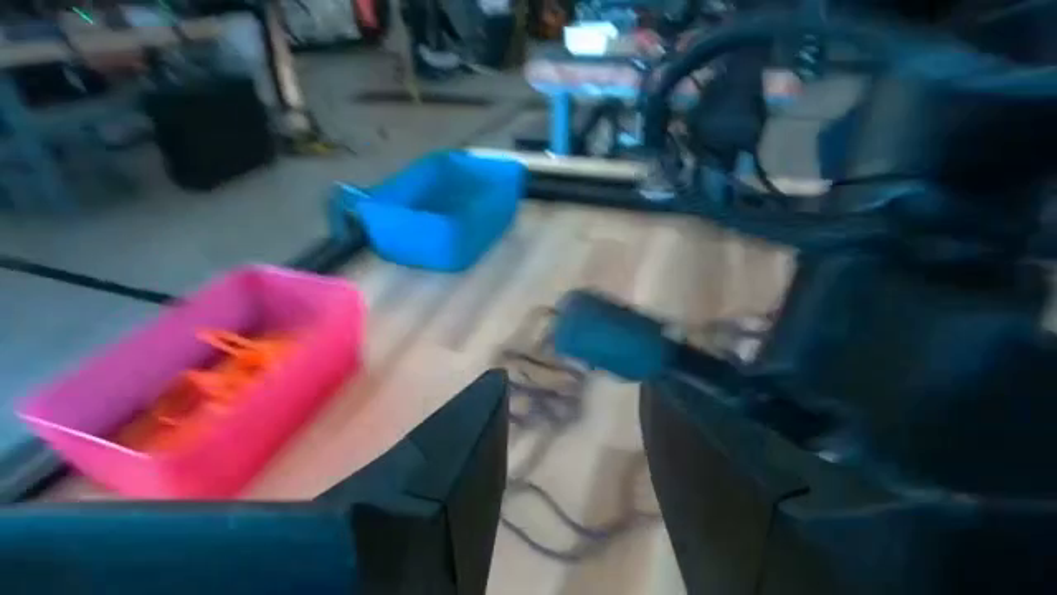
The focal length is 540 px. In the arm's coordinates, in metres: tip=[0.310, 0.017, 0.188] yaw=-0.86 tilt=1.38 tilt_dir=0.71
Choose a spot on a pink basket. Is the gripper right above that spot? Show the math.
Pink basket: at (199, 389)
Going straight down, the gripper lands: below the picture
Offset right in the picture ≈ -0.254 m
Offset up in the picture ≈ 0.214 m
Picture right, in the arm's axes = (cos(yaw), sin(yaw)) = (cos(-0.86), sin(-0.86)) = (0.652, -0.758)
Picture up, in the arm's axes = (-sin(yaw), cos(yaw)) = (0.758, 0.652)
Move = offset right × picture right + offset up × picture up = -0.254 × (0.652, -0.758) + 0.214 × (0.758, 0.652) = (-0.003, 0.332) m
New position = tip + move = (0.310, 0.017) + (-0.003, 0.332) = (0.307, 0.349) m
Distance to move = √((-0.003)² + 0.332²) = 0.332 m
Lined up (within 0.02 m)? 0.332 ≥ 0.02, so no
